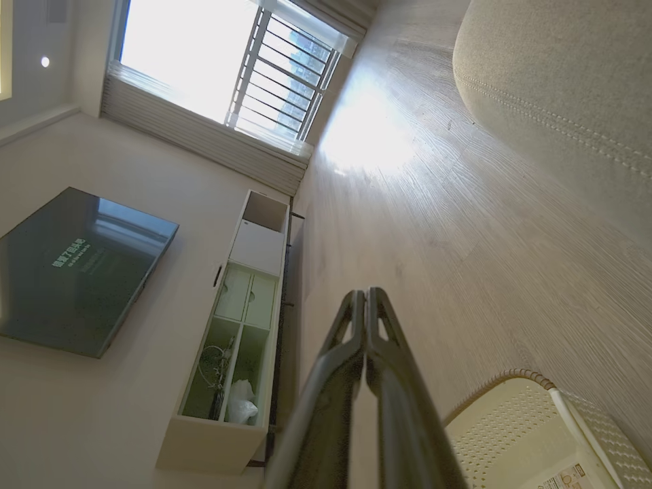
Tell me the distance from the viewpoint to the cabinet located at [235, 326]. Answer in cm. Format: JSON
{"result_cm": 169}
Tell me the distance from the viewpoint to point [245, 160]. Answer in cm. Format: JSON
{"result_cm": 371}
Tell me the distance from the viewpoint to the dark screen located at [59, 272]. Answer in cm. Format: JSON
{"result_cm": 182}
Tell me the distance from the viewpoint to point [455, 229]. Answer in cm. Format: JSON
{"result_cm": 84}
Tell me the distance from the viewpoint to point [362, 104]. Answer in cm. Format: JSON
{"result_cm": 230}
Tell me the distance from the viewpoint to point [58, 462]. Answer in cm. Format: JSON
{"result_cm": 128}
